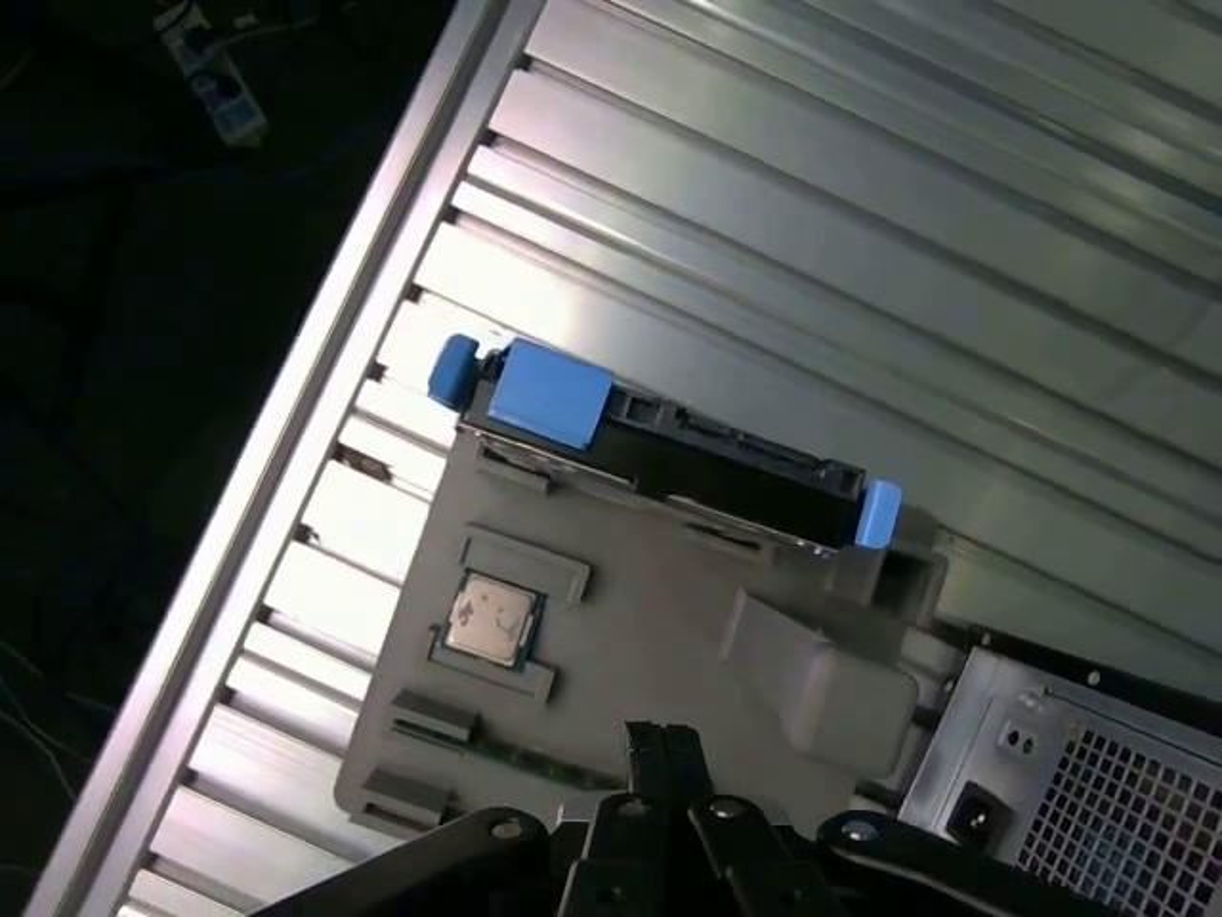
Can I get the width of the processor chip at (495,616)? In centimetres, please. 3.4 centimetres
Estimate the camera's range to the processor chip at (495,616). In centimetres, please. 32.3 centimetres
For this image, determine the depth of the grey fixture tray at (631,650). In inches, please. 13.1 inches
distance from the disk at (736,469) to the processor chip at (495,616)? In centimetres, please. 16.9 centimetres
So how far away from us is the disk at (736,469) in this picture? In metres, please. 0.188 metres
